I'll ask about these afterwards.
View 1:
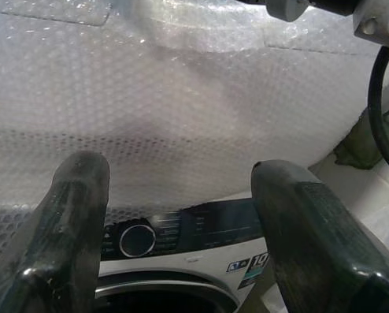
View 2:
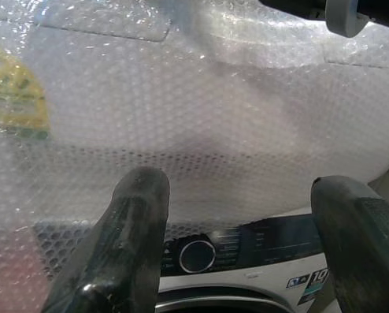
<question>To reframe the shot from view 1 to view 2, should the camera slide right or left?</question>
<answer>left</answer>
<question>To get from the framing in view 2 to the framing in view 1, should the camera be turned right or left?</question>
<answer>right</answer>
